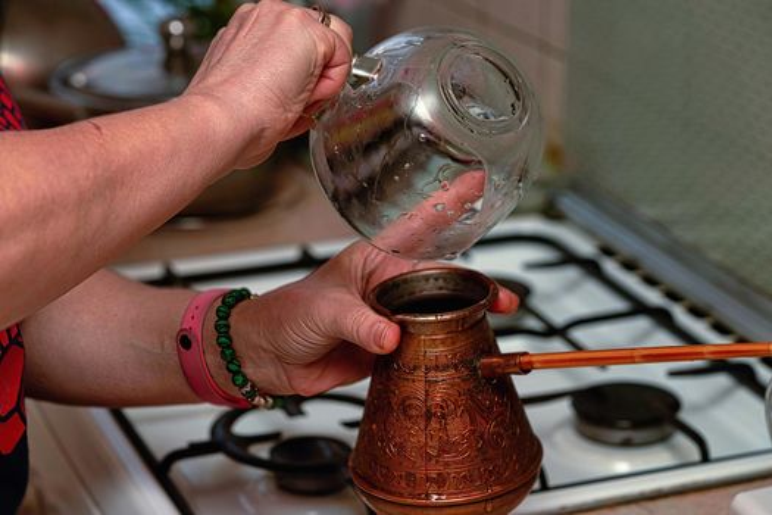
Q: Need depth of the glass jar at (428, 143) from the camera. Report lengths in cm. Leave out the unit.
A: 103
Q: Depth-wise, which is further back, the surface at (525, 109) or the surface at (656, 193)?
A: surface at (656, 193)
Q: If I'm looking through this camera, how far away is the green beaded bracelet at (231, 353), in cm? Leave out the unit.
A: 119
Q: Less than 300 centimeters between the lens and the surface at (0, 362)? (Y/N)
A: Y
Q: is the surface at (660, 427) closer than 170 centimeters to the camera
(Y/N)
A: Y
